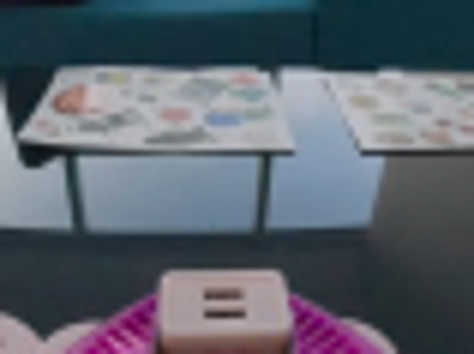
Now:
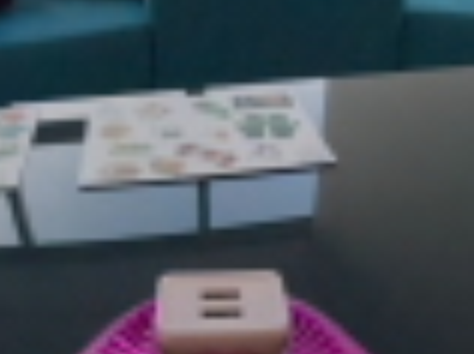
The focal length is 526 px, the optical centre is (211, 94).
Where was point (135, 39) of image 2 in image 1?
[295, 20]
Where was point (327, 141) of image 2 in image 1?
out of view
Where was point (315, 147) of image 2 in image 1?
out of view
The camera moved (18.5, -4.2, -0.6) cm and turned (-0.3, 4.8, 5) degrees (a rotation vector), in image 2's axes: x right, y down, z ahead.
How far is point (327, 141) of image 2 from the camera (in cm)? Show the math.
In image 1: out of view, so can't triangulate
Depth ≈ 46.1 cm
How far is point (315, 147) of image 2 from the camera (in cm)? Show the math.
In image 1: out of view, so can't triangulate
Depth ≈ 45.1 cm
